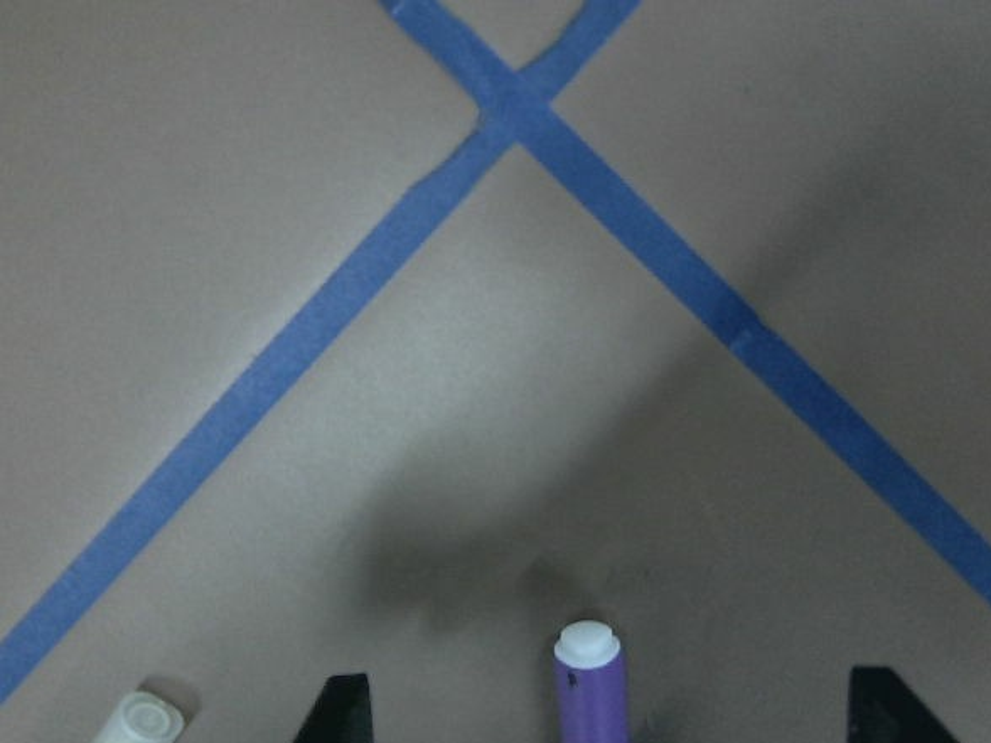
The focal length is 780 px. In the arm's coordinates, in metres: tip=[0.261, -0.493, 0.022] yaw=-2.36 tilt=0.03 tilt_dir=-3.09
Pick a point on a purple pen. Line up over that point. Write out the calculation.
Purple pen: pixel (592, 715)
Going straight down, the gripper lands at: (598, 654)
Error right in the picture ≈ -0.001 m
Error up in the picture ≈ -0.014 m
Picture right, in the arm's axes = (cos(yaw), sin(yaw)) = (cos(-2.36), sin(-2.36)) = (-0.710, -0.704)
Picture up, in the arm's axes = (-sin(yaw), cos(yaw)) = (0.704, -0.710)
Move = error right × picture right + error up × picture up = -0.001 × (-0.710, -0.704) + (-0.014) × (0.704, -0.710) = (-0.009, 0.011) m
Goal = tip + move = (0.261, -0.493) + (-0.009, 0.011) = (0.252, -0.482) m
Distance to move = √((-0.009)² + 0.011²) = 0.014 m
Lined up before the move (within 0.02 m)? 0.014 < 0.02, so yes
